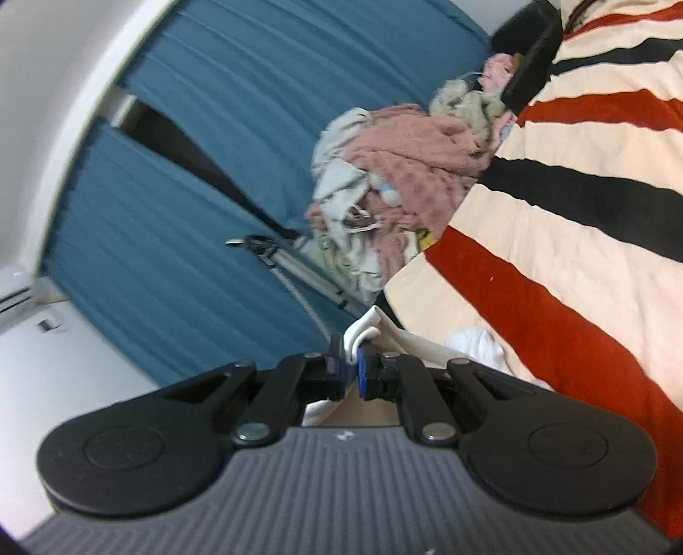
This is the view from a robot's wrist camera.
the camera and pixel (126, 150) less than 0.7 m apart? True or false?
false
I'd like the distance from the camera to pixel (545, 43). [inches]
31.2 in
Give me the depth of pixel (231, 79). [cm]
145.0 cm
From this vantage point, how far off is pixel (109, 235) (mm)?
1585 mm
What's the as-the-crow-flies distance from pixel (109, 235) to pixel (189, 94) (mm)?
996 mm
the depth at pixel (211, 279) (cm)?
168.6 cm
